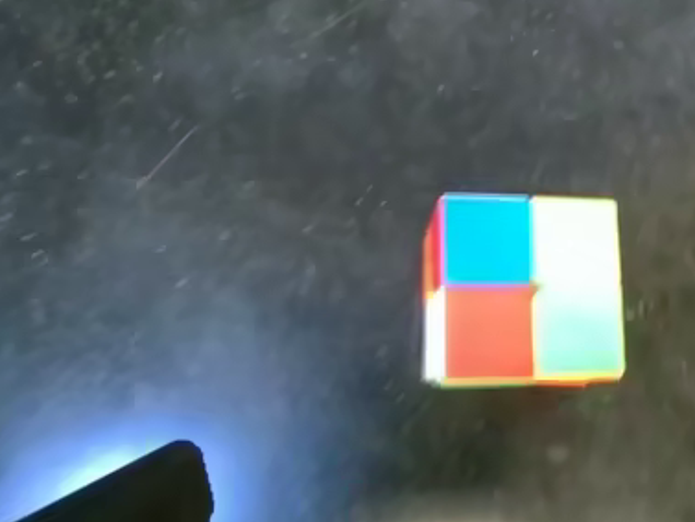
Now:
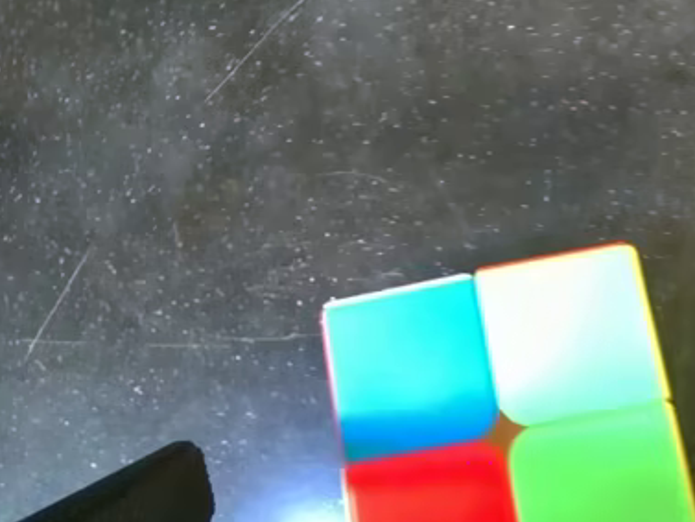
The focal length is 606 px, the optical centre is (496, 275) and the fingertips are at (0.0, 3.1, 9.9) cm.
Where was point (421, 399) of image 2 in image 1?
[491, 259]
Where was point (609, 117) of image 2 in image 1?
[587, 130]
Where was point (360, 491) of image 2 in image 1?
[450, 301]
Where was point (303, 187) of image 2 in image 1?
[374, 122]
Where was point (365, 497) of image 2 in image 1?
[453, 304]
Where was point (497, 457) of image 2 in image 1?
[527, 297]
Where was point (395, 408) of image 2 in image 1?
[476, 261]
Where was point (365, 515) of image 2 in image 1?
[451, 314]
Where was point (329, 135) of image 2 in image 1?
[399, 90]
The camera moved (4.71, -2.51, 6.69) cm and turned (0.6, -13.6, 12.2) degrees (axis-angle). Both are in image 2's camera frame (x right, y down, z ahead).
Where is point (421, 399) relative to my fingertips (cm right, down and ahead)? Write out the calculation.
Same point in image 1: (491, 259)
Lens distortion: small
With the camera's turn undone = (491, 259) rotated by (-0.6, 13.6, -12.2) degrees = (633, 251)
Disparity in x = 633 - 421 = 212 px
Pixels from centre = 633 - 496 = 137 px
Depth = (focal length × move right - pixels from centre × move ahead) / disparity = (606 × 4.71 - 137 × 6.69) / 212 = (2854.26 - 916.53) / 212 = 1937.73 / 212 = 9.1 cm
Right of the camera = (x - centre x) × depth / focal length = (421 - 496) × 9.1 / 606 = -1.1 cm
Down from the camera = (y - centre y) × depth / focal length = (399 - 275) × 9.1 / 606 = 1.9 cm
From the fingertips = (right, down, depth) - fingertips = (-1.1, 1.9, 9.1) - (0.0, 3.1, 9.9) = (-1.1, -1.2, -0.8) cm
Between the fingers? maybe
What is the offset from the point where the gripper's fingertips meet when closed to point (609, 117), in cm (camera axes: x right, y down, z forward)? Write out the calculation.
Same point in image 1: (587, 130)
Lens distortion: small
With the camera's turn undone = (587, 130) rotated by (-0.6, 13.6, -12.2) degrees = (706, 95)
Disparity in x = 706 - 609 = 97 px
Pixels from centre = 706 - 496 = 210 px
Depth = (focal length × move right - pixels from centre × move ahead) / disparity = (606 × 4.71 - 210 × 6.69) / 97 = (2854.26 - 1404.9) / 97 = 1449.36 / 97 = 14.9 cm
Right of the camera = (x - centre x) × depth / focal length = (609 - 496) × 14.9 / 606 = 2.8 cm
Down from the camera = (y - centre y) × depth / focal length = (117 - 275) × 14.9 / 606 = -3.9 cm
From the fingertips = (right, down, depth) - fingertips = (2.8, -3.9, 14.9) - (0.0, 3.1, 9.9) = (2.8, -7.0, 5.0) cm
Between the fingers? no
